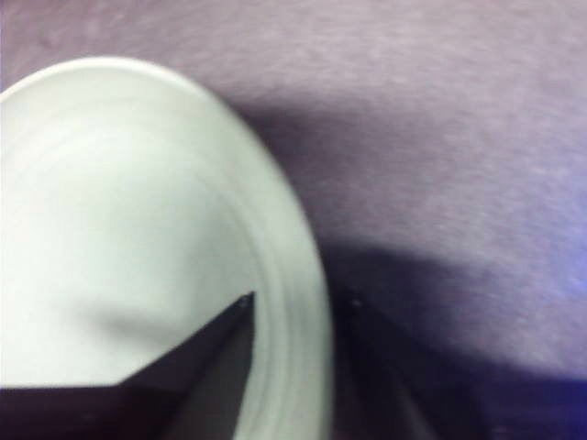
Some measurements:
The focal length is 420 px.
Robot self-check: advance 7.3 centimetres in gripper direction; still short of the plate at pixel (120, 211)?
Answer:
no
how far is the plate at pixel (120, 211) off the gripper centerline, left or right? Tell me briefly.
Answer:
It's 6.9 centimetres to the left.
